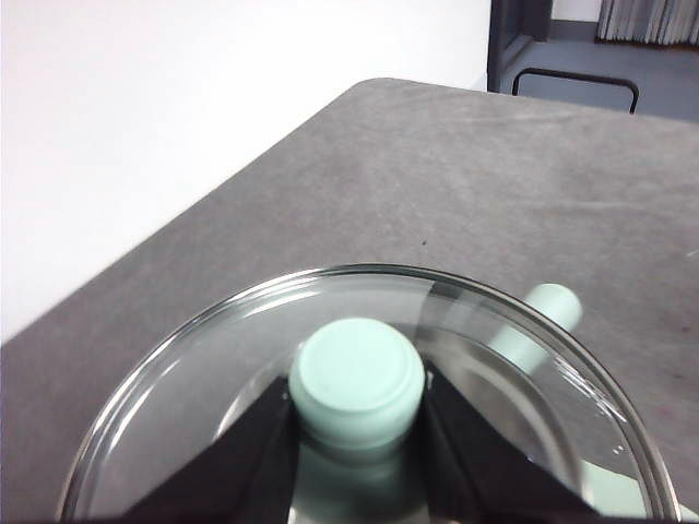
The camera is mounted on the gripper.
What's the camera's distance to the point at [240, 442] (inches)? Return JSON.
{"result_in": 3.3}
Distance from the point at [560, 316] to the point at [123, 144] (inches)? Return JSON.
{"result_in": 17.8}
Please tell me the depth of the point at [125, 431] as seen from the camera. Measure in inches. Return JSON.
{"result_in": 6.0}
